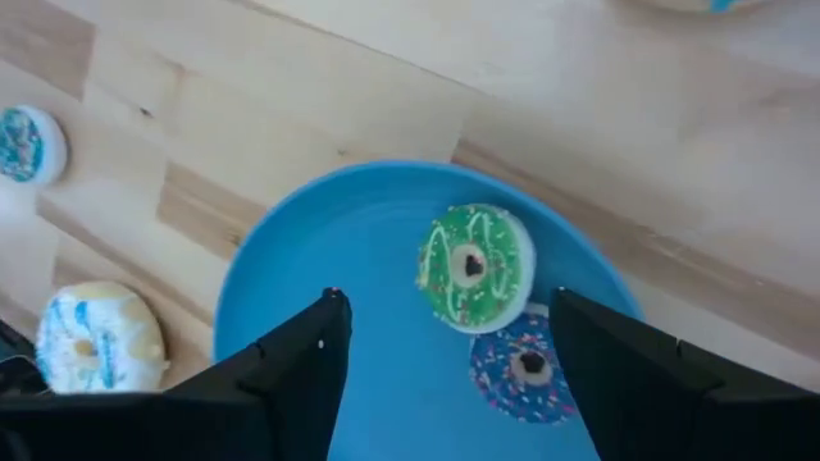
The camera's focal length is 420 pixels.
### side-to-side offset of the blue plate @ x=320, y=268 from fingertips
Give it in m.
Estimate: 0.055 m left.

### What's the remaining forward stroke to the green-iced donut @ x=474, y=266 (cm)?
5.3 cm in the pointing direction.

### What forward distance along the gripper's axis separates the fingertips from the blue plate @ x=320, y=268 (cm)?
8.7 cm forward.

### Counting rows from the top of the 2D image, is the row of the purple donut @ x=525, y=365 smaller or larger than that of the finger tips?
The row number is larger for the purple donut @ x=525, y=365.

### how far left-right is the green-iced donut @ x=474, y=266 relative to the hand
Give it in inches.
Probably 0.6 in right.

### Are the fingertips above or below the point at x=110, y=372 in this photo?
The fingertips appear above the point at x=110, y=372 in the photo.

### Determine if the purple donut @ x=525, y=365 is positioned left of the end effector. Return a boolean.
false

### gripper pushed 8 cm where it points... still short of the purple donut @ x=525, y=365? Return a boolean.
false

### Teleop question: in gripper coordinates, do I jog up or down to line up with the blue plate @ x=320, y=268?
To aim directly at the blue plate @ x=320, y=268, the end effector must shift, in its own frame, down.

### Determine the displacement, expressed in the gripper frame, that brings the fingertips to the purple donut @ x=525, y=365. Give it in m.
You'd move 0.035 m right, 0.053 m down and 0.042 m forward.

